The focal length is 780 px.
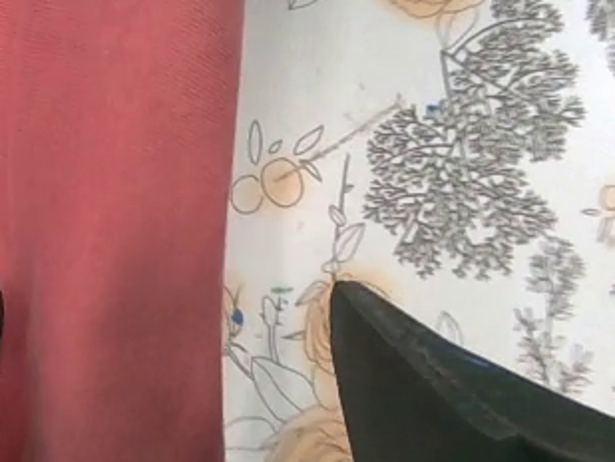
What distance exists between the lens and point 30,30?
127mm

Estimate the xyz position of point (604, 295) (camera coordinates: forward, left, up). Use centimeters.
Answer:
(24.3, -8.4, -1.8)

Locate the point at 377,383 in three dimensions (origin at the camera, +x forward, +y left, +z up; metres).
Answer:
(0.119, -0.010, -0.022)

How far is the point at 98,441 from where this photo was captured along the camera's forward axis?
130mm

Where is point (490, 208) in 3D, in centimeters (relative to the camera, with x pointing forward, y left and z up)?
(22.8, -5.0, 0.7)

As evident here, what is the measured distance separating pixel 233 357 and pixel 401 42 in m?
0.095

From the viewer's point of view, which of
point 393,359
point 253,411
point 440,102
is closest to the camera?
point 393,359

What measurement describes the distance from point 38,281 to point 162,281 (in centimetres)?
2.2

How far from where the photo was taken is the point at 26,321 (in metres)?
0.138

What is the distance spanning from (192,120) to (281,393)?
9.6 centimetres

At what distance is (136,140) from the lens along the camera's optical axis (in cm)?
12.7

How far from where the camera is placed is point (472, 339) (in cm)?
22.6

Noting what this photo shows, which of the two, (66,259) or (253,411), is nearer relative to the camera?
(66,259)

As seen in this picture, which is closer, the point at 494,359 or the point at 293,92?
the point at 293,92

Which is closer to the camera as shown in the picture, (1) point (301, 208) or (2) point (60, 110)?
(2) point (60, 110)

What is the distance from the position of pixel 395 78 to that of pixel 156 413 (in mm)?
119

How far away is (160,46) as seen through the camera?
0.126 m

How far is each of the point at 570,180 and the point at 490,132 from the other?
29 mm

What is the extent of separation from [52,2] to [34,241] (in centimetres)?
4.1

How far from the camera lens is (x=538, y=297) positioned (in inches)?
9.22

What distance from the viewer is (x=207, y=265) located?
0.136m

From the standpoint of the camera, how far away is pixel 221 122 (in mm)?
132

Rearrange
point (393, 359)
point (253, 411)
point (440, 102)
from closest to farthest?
point (393, 359)
point (253, 411)
point (440, 102)
